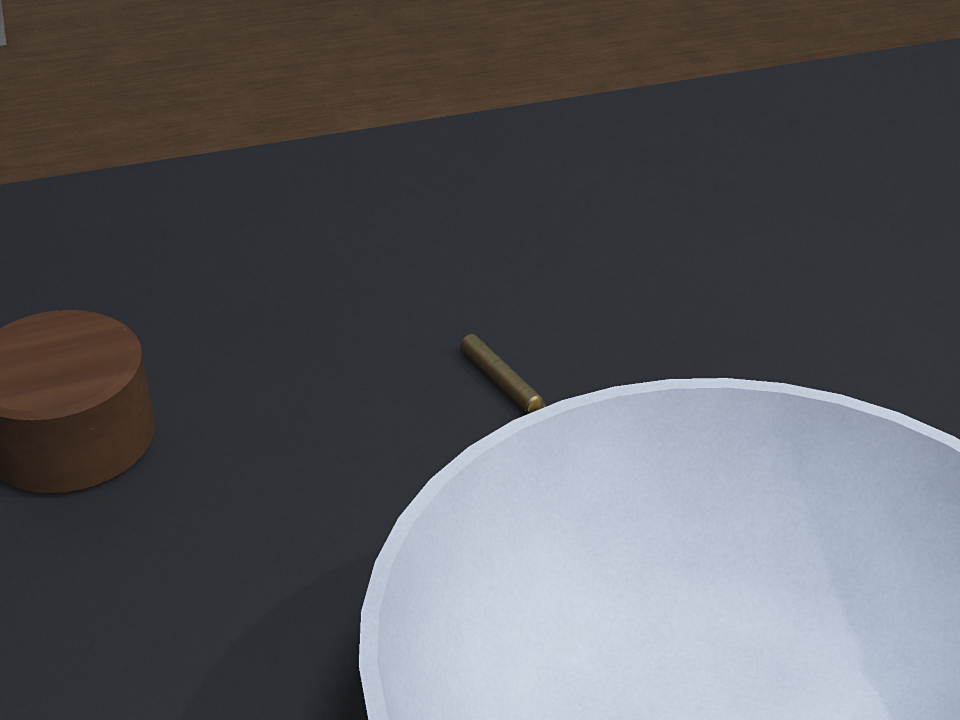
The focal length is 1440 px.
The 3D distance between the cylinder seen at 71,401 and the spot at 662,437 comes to 126 millimeters.
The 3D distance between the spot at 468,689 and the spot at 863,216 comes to 212 millimeters.
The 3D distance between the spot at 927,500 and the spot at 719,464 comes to 41 millimeters.
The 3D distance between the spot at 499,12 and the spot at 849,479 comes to 2106 millimeters.
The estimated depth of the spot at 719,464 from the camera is 292 millimeters.
